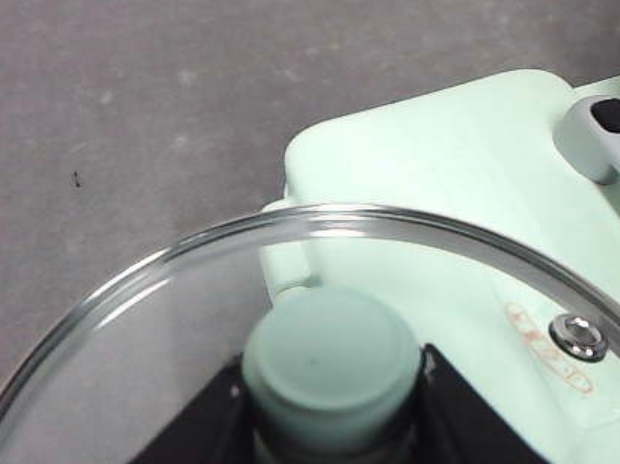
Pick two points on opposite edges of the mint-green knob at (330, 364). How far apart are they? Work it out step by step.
Real size: about 2.9 cm
Opposite edges: (311, 454), (346, 289)
Size in pixels = sqrt((346 - 311)^2 + (454 - 289)^2) = 169 px
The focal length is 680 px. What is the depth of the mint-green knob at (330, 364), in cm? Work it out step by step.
Distance from the camera = focal length * real size / size in pixels = 680 * 2.9 / 169 = 11.7 cm
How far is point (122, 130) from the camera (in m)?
0.510
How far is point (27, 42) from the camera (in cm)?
58.7
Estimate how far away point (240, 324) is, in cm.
18.7
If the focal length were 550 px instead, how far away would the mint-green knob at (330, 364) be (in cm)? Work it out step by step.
Distance from the camera = focal length * real size / size in pixels = 550 * 2.9 / 169 = 9.4 cm
